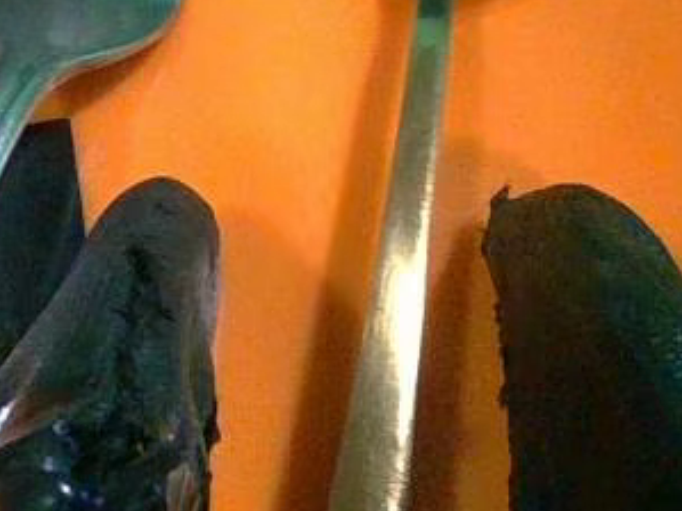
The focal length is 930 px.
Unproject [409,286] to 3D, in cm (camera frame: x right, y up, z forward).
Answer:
(0.7, -0.3, 10.4)

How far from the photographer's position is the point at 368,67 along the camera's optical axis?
117 mm

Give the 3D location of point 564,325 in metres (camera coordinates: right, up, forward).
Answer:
(0.019, -0.006, 0.082)

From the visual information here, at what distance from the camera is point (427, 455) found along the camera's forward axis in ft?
0.322

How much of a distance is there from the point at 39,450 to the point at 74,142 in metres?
0.055

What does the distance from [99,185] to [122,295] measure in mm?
31

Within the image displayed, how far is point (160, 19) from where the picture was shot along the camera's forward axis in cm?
11.3

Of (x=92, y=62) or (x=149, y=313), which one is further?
(x=92, y=62)

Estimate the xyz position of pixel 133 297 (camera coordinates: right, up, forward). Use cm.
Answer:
(-1.8, -0.4, 8.1)

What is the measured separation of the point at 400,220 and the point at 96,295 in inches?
1.52

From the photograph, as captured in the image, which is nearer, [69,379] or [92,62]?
[69,379]

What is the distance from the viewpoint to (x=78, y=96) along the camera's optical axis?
111 millimetres

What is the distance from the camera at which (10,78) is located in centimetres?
10.4

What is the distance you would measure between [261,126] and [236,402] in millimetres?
35

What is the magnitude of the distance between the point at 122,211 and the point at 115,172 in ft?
0.036

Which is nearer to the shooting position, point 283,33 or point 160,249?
point 160,249

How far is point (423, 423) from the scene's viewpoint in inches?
3.91

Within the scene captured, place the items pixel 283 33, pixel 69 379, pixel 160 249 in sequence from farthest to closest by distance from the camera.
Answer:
pixel 283 33 > pixel 160 249 > pixel 69 379

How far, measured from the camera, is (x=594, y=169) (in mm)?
111

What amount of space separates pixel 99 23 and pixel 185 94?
0.046ft

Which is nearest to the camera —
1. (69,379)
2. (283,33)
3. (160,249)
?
(69,379)

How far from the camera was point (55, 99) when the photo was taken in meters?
0.111

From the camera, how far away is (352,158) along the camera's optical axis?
11.2 centimetres
